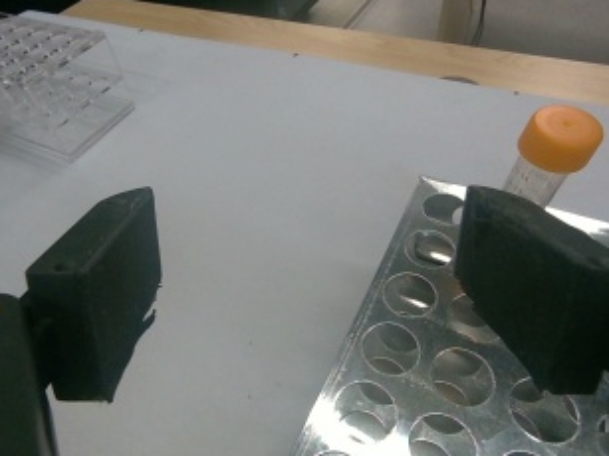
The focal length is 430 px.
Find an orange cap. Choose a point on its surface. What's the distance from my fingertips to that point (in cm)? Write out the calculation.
Where the fingertips would meet: at (311, 243), depth: about 11.2 cm
Orange cap: at (562, 133), depth: about 13.0 cm
Forward = object depth - fingertip depth = 13.0 - 11.2 = 1.8 cm
Right of the fingertips: about 7.7 cm
Down from the fingertips: about -3.2 cm
Total distance = sqrt(forward^2 + right^2 + down^2) = sqrt(1.8^2 + 7.7^2 + (-3.2)^2) = 8.5 cm
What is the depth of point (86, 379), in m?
0.072
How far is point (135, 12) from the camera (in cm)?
58.1
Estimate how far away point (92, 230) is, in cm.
8.1
